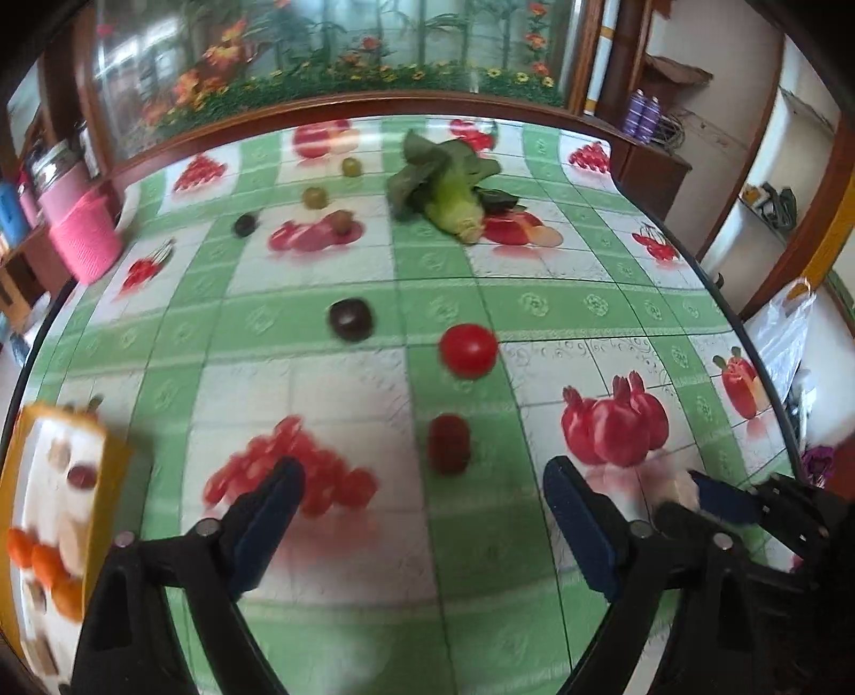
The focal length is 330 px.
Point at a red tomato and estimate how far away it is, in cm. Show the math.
Pixel: (469, 350)
Endpoints: (439, 351), (498, 351)
Apparent size = 498 - 439 = 59 px
Physical size ~ 3.2 cm
Distance = focal length * physical size / apparent size = 330 * 3.2 / 59 = 17.9 cm
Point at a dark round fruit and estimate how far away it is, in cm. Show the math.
Pixel: (350, 319)
Endpoints: (342, 299), (360, 342)
Apparent size = sqrt((360 - 342)**2 + (342 - 299)**2) = 47 px
Physical size ~ 2.8 cm
Distance = focal length * physical size / apparent size = 330 * 2.8 / 47 = 19.7 cm
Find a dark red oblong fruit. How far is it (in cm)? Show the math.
Pixel: (449, 442)
Endpoints: (448, 414), (448, 476)
Apparent size = 476 - 414 = 62 px
Physical size ~ 3.1 cm
Distance = focal length * physical size / apparent size = 330 * 3.1 / 62 = 16.5 cm
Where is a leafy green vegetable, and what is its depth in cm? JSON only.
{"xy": [452, 187], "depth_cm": 24.3}
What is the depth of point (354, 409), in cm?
17.3
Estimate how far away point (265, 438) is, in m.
0.160
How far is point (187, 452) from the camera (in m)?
0.150
